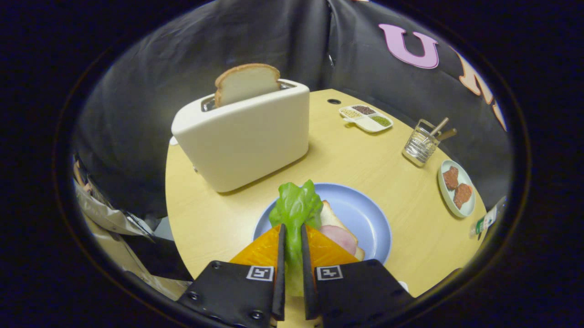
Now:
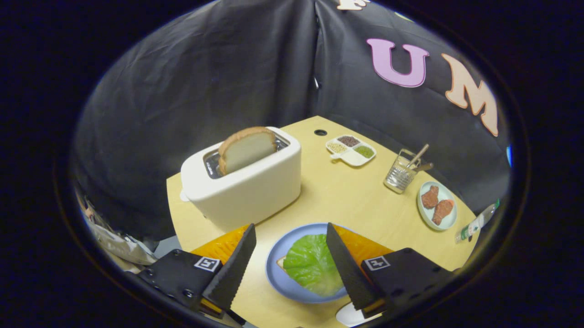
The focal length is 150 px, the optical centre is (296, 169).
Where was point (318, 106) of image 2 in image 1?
[332, 82]
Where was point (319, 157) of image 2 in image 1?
[331, 121]
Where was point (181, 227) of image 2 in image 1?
[173, 189]
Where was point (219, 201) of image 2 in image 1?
[206, 137]
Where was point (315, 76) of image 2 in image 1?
[329, 53]
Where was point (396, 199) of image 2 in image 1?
[416, 172]
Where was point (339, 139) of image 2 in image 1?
[354, 107]
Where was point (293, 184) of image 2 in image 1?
[299, 134]
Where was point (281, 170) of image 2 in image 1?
[285, 110]
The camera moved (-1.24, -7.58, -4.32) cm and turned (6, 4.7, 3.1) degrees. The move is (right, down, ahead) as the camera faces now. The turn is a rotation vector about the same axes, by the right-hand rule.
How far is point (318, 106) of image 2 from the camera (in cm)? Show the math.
In image 1: (332, 82)
Lens distortion: too large to triangulate
Depth by eye ≈ 83.2 cm
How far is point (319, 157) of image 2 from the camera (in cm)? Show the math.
In image 1: (331, 121)
Lens distortion: too large to triangulate
Depth by eye ≈ 49.4 cm
